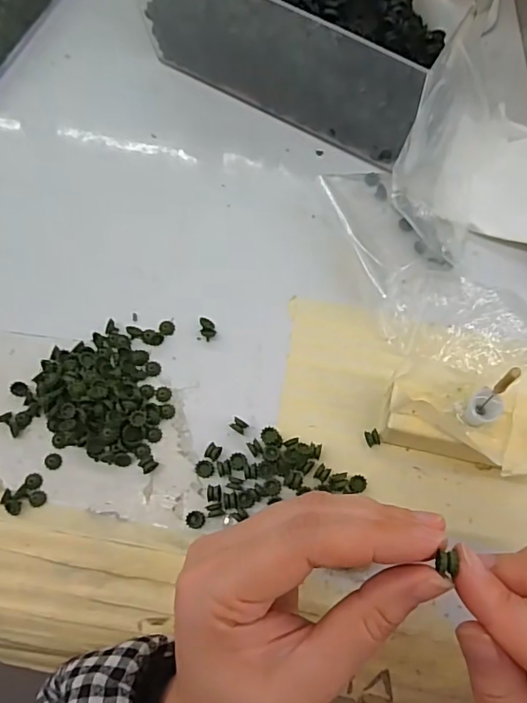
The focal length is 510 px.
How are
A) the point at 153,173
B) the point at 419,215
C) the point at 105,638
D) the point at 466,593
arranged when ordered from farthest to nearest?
the point at 153,173 → the point at 419,215 → the point at 105,638 → the point at 466,593

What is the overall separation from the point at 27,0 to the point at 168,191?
14.7cm

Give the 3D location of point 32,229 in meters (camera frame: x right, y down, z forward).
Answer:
(-0.127, -0.065, 0.317)

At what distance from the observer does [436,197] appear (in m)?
0.293

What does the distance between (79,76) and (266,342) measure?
0.674ft

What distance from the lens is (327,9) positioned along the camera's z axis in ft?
0.949

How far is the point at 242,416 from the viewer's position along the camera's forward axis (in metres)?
0.265

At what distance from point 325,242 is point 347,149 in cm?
6.2

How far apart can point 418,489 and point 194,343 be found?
14.2 cm

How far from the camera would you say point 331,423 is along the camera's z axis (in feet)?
0.850

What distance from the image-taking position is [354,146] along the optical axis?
320 millimetres

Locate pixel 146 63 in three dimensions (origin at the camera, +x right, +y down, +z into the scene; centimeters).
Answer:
(-6.8, -17.2, 35.5)

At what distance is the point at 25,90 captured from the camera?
347 mm

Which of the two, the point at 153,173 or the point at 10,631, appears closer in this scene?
the point at 10,631

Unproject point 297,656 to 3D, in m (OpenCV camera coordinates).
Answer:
(0.011, 0.101, 0.154)

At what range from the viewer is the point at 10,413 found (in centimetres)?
27.7

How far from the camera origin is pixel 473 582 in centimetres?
14.4

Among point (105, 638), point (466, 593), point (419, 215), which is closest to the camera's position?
point (466, 593)

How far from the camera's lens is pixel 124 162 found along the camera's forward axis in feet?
1.072

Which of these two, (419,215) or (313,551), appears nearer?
(313,551)

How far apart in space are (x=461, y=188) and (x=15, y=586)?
309 mm

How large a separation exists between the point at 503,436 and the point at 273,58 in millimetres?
231
